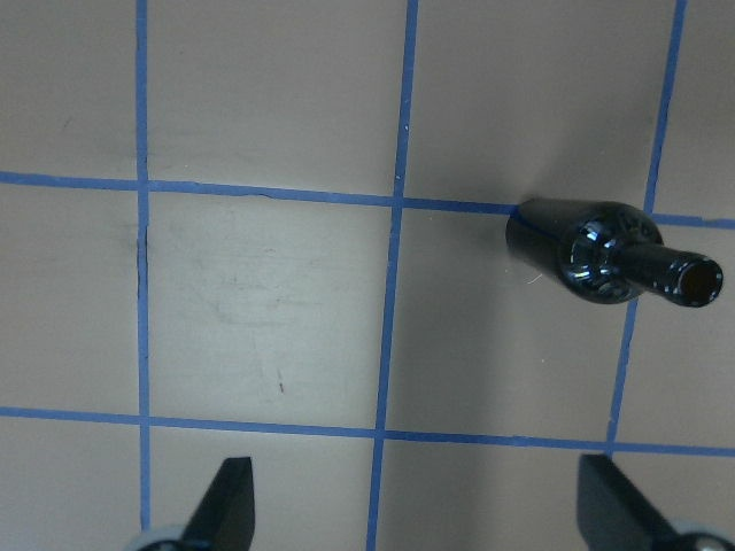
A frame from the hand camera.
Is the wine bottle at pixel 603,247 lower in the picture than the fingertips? No.
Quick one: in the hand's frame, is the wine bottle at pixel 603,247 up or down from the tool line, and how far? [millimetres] Move 57 millimetres up.
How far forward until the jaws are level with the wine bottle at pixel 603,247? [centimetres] 19.2 centimetres.
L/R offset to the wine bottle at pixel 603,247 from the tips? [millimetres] That's 139 millimetres to the right.
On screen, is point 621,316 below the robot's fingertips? No.
